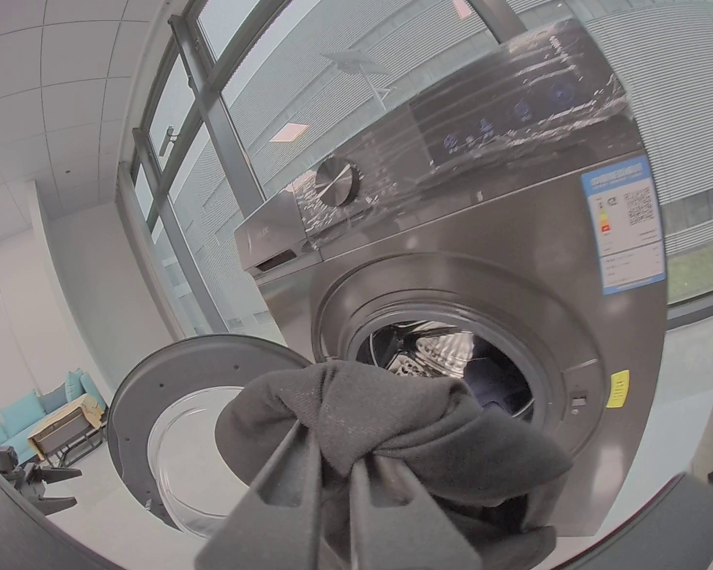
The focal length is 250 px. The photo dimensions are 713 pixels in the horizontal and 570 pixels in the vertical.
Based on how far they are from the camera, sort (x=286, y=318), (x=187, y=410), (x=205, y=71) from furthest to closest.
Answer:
(x=205, y=71) > (x=286, y=318) > (x=187, y=410)

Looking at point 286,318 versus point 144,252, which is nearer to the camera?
point 286,318

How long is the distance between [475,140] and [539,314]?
0.18m

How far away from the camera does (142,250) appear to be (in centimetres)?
248.4

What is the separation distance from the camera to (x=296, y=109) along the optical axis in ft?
3.60

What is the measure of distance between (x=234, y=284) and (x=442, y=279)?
2.13 m

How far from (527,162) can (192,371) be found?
49.7 cm

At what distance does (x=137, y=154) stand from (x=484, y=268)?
12.396 ft

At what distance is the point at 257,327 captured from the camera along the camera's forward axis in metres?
2.10

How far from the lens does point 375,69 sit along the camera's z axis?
83.2cm

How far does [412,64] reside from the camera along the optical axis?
757 millimetres

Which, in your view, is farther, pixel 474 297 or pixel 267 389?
pixel 474 297

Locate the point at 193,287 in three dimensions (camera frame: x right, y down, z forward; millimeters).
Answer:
(-1733, 41, 2359)

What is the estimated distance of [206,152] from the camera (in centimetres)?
160.0

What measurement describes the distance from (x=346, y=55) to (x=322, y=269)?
1097 millimetres

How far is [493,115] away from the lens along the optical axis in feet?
0.57

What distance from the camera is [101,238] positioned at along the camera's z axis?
252.5cm

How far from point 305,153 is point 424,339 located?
3.458 ft

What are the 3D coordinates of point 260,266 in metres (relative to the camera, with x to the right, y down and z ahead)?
(-0.176, -0.034, 0.440)

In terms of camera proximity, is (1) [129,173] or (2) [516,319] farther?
(1) [129,173]

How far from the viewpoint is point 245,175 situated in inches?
54.20

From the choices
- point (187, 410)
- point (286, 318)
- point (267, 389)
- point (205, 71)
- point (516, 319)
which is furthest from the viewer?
point (205, 71)

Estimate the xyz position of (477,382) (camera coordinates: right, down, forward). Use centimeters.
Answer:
(26.6, 21.1, 50.7)
